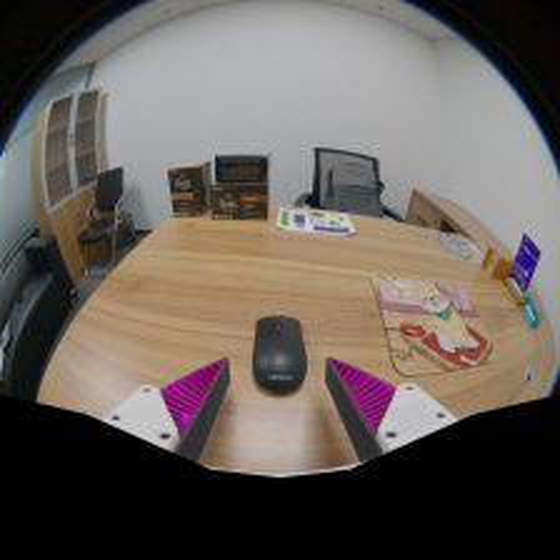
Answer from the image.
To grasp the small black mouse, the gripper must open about 54 mm.
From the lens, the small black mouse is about 222 mm away.
